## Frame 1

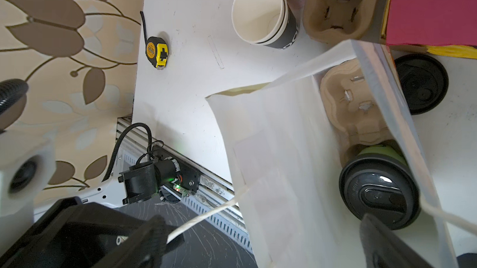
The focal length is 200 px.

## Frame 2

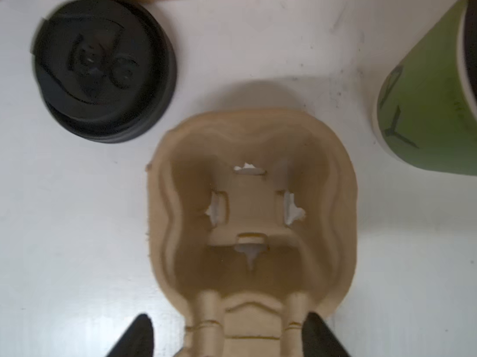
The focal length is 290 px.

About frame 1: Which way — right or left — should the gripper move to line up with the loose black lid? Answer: Right
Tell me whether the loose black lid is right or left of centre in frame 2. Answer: Left
